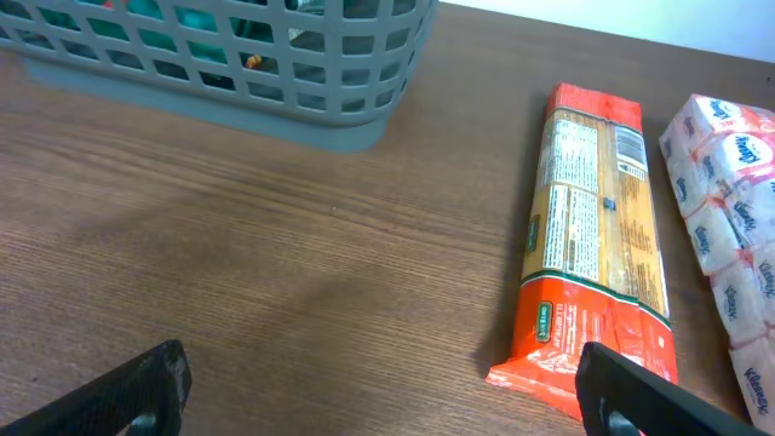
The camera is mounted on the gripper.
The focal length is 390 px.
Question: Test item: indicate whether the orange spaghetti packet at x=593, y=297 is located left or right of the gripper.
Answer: My answer: right.

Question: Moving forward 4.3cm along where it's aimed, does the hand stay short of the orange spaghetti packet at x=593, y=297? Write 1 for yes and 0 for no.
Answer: 1

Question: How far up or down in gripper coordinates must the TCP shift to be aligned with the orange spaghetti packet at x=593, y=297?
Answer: Move the gripper 5.8cm down.

